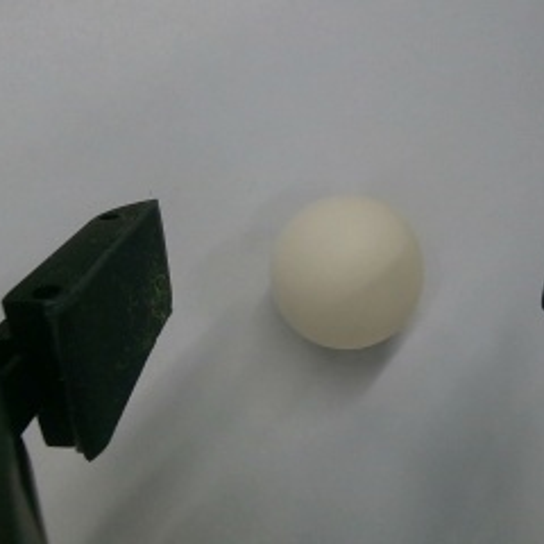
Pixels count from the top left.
the smooth cream-white plastic ball - width = 37 millimeters
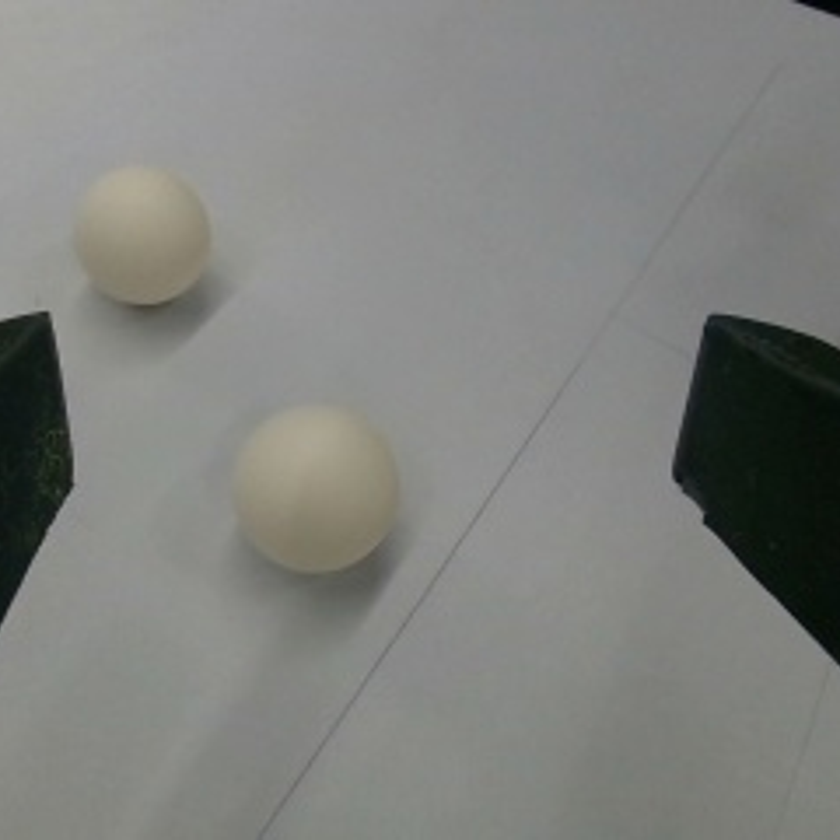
the white ball at (316, 470) - width = 37 millimeters
